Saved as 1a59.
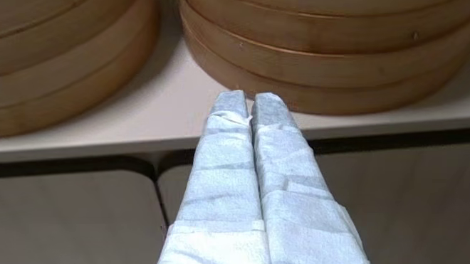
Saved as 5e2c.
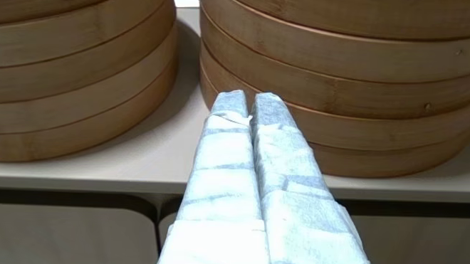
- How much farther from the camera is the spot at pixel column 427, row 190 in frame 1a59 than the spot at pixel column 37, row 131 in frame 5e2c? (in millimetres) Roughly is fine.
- 81 millimetres
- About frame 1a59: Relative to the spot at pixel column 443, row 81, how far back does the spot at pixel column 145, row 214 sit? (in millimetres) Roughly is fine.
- 57 millimetres
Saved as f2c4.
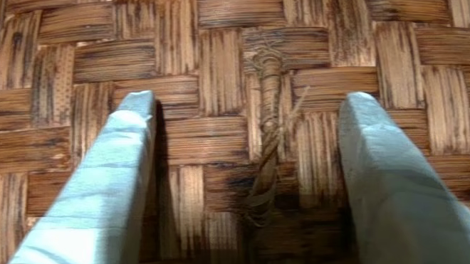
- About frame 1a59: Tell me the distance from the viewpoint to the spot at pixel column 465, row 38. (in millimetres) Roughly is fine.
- 347 millimetres
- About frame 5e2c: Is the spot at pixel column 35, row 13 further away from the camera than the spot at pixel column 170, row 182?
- no
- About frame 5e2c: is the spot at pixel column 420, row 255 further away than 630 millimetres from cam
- no
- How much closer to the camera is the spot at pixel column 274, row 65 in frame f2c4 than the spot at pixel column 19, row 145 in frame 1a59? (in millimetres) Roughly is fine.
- 215 millimetres
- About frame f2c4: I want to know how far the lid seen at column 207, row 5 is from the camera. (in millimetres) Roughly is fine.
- 147 millimetres
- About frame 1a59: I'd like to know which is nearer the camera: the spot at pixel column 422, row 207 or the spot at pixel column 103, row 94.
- the spot at pixel column 103, row 94
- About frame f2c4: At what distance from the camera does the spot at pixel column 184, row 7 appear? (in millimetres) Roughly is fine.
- 147 millimetres
